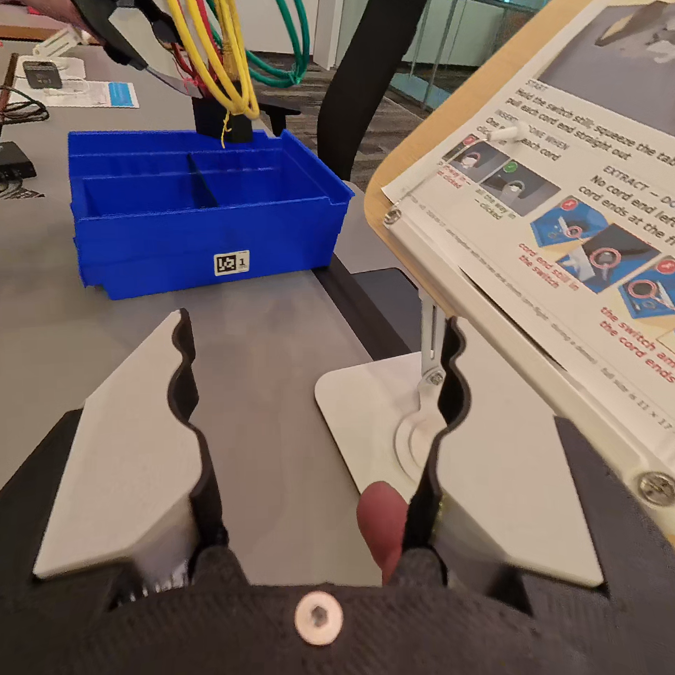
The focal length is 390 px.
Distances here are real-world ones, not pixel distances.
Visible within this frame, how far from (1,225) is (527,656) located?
643 mm

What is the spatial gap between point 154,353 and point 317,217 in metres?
0.372

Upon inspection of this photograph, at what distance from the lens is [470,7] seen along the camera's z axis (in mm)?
4546

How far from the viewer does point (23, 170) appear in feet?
2.154

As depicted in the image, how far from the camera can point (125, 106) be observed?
0.978m

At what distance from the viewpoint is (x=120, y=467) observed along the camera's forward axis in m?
0.071

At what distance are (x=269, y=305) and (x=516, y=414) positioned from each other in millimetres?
381

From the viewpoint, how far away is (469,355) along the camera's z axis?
0.109 meters

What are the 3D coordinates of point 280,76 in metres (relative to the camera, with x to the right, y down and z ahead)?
(-0.057, -0.252, 0.385)

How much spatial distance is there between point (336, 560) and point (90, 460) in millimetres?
240

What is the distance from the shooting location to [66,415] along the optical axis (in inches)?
3.22

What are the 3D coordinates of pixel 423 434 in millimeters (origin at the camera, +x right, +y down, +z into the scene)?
(74, 86, 342)

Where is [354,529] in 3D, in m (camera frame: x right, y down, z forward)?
(0.012, 0.142, 0.284)

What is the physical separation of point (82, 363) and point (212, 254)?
168 mm

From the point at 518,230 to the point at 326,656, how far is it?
22.6 centimetres

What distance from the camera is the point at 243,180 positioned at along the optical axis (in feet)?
1.909

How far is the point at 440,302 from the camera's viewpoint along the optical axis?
9.46 inches

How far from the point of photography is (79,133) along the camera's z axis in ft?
1.500
